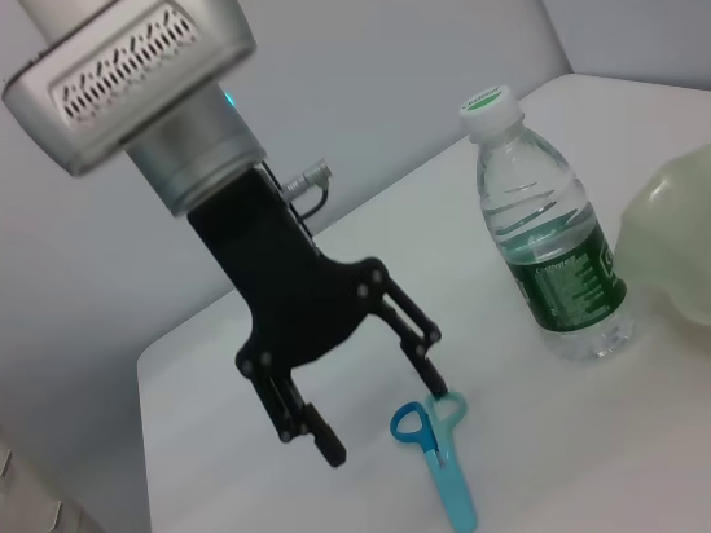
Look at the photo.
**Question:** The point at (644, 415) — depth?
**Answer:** 434 mm

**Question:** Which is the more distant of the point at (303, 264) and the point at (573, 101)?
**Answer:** the point at (573, 101)

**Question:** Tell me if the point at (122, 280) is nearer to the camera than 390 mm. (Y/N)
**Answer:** N

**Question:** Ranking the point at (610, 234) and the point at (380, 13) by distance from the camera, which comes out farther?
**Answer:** the point at (380, 13)

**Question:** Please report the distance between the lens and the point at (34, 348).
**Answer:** 839 mm

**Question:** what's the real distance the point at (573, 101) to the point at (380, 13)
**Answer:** 225 mm

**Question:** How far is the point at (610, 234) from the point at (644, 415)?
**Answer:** 196 mm

